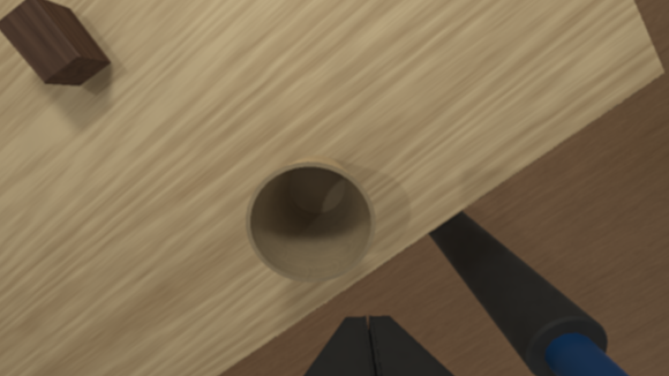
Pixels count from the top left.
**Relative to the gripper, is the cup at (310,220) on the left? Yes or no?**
yes

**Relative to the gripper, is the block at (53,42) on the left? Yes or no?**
yes

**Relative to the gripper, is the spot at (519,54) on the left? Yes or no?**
no

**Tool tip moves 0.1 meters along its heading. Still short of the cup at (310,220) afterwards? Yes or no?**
yes

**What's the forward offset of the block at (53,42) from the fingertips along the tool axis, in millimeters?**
about 138 millimeters

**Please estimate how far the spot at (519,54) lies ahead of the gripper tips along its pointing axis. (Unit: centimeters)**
about 17.8 centimeters

